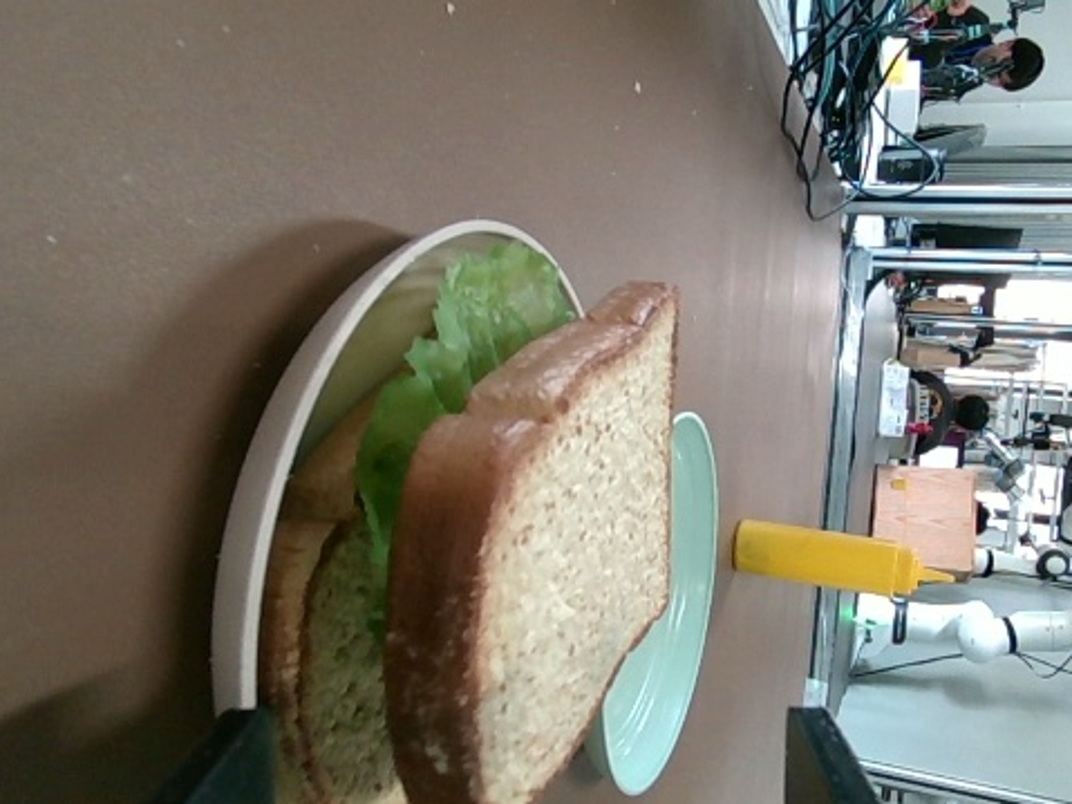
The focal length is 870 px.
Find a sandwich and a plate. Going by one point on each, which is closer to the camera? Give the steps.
Sandwich: at (468, 572), depth: about 16.1 cm
Plate: at (632, 740), depth: about 47.9 cm
Compare the depths: 16.1 < 47.9
Closer to the camera: sandwich
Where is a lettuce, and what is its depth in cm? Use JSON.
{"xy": [502, 296], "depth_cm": 25.0}
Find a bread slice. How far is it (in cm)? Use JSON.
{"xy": [531, 527], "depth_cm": 17.9}
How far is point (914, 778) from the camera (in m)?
2.061
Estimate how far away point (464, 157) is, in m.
0.283
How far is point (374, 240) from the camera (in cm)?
24.3
